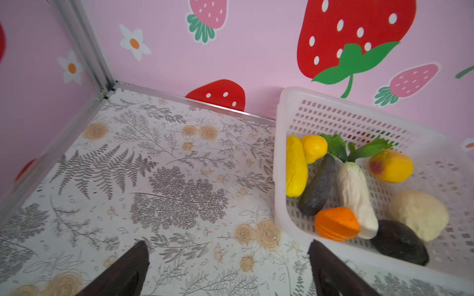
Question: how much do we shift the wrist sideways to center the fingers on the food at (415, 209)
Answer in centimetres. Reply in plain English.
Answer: The lateral offset of the food at (415, 209) from the gripper fingertips is 31.8 centimetres right.

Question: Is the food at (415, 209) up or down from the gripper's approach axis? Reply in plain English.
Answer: For pointing at the food at (415, 209), the required vertical shift in the gripper's own frame is down.

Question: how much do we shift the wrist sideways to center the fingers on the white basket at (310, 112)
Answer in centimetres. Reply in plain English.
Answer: The lateral offset of the white basket at (310, 112) from the gripper fingertips is 17.1 centimetres right.

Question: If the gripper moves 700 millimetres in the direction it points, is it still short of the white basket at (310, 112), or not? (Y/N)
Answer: N.

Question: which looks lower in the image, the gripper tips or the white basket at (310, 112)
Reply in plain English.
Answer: The gripper tips are lower in the image.

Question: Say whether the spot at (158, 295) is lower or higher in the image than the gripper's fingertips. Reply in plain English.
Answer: In the image, the spot at (158, 295) appears lower than the gripper's fingertips.

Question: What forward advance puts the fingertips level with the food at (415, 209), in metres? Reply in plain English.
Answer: Only counting the approach direction, the food at (415, 209) is forward of the fingertip plane by 0.147 metres.

